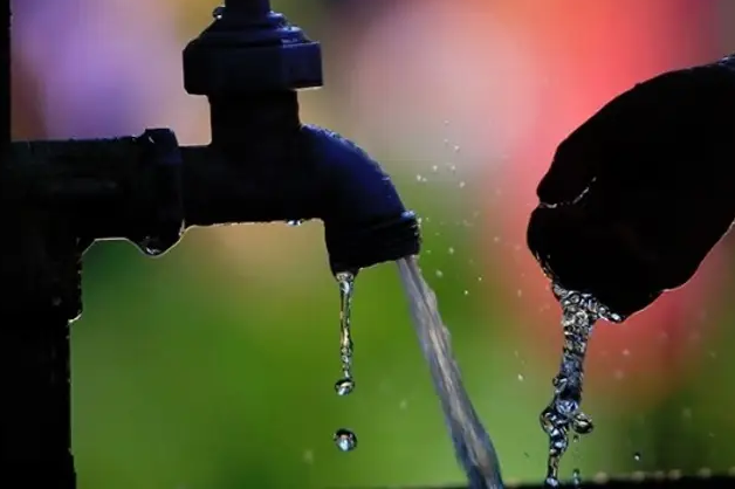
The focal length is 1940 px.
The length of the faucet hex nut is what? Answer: 3.7 centimeters.
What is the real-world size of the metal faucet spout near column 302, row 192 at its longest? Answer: 6.6 centimeters.
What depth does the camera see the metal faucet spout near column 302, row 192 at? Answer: 53.0 centimeters.
